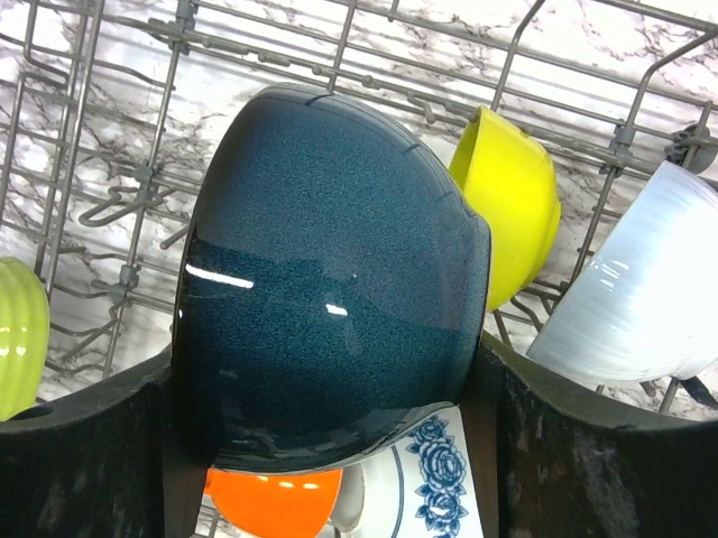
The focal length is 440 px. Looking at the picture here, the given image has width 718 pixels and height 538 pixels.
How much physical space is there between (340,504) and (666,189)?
0.226 m

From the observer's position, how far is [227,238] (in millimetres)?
88

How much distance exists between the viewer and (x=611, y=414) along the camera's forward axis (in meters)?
0.069

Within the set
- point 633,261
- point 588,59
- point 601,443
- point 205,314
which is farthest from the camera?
point 588,59

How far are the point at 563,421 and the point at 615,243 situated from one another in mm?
140

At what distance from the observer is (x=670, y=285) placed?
6.98 inches

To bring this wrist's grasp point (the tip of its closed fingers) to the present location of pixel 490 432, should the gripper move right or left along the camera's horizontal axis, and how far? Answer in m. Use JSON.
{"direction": "right", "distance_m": 0.036}

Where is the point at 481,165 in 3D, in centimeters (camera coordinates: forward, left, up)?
(18.7, -5.1, 4.6)

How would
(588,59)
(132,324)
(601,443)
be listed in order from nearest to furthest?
(601,443) → (588,59) → (132,324)

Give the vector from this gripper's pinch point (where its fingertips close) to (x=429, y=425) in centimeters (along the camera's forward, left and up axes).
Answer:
(9.9, -4.3, -6.7)

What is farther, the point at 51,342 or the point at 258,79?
the point at 51,342

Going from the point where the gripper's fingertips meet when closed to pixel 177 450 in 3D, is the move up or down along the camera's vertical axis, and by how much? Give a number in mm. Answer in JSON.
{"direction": "down", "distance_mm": 21}

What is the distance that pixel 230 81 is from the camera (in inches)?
13.24

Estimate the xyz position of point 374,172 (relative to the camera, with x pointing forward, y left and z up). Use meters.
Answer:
(0.098, -0.003, 0.022)

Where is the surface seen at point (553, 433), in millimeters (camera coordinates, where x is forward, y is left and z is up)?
(70, -30, -26)

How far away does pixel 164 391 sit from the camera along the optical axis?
92 mm

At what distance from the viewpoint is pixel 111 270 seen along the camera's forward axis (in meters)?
0.357

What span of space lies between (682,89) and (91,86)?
45.0cm

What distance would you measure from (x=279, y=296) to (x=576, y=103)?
32.4cm

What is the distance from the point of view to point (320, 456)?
0.101 metres

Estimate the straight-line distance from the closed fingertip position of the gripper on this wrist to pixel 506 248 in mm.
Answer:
88

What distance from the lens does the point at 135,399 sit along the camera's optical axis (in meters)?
0.082

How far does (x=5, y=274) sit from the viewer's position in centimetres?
27.4

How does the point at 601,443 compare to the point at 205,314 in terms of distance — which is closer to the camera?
the point at 601,443

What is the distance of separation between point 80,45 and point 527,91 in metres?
0.346

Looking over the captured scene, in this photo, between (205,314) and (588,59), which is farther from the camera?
(588,59)

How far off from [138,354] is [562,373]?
0.322 metres
